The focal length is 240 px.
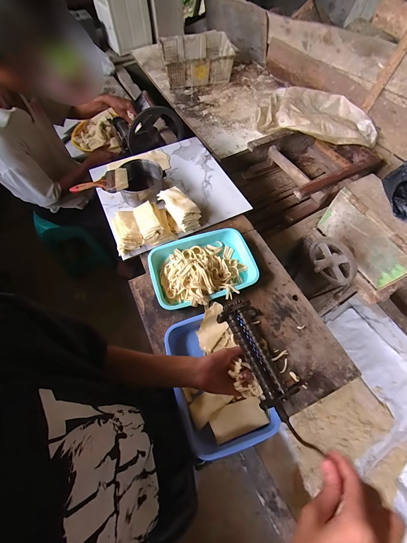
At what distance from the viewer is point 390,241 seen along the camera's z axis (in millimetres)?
793

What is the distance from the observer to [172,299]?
723mm

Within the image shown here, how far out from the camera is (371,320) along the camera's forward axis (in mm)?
1456

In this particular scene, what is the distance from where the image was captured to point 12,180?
912 millimetres

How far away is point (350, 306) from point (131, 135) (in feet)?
5.046

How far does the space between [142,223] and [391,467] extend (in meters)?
1.604

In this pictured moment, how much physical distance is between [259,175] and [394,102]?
744 mm

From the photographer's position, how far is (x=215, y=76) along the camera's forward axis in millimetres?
1630

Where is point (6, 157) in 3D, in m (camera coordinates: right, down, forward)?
(-0.670, -0.388, 0.831)

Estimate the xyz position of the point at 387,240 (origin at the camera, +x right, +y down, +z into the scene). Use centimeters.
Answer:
(60.0, -10.2, 79.8)

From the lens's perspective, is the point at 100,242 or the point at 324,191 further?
the point at 100,242

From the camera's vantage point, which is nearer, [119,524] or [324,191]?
[119,524]

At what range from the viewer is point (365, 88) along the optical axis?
136.5cm

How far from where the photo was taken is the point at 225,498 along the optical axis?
1.232m

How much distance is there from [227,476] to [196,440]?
1004mm

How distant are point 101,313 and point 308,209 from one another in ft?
4.798

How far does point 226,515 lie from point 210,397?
3.485ft

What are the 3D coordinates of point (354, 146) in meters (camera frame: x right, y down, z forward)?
(0.790, -0.653, 1.279)

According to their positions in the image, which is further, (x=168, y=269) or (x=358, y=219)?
(x=358, y=219)

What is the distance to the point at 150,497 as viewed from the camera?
0.357 metres

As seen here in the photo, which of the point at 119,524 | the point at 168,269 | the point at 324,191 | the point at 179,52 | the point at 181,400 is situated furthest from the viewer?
the point at 179,52

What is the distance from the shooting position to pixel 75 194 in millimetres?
1155

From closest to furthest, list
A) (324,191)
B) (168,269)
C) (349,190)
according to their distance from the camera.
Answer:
(168,269) < (349,190) < (324,191)
